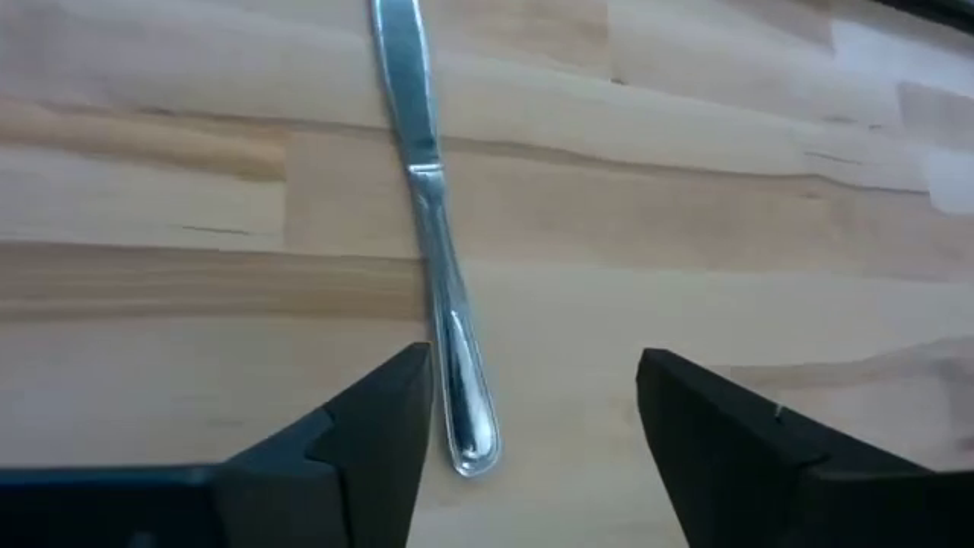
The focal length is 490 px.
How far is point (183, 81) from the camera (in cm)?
16.5
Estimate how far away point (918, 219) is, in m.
0.295
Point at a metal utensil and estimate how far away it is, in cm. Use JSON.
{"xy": [475, 428], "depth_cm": 17.8}
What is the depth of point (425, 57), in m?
0.197
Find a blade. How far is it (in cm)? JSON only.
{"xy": [411, 122], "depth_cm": 19.0}
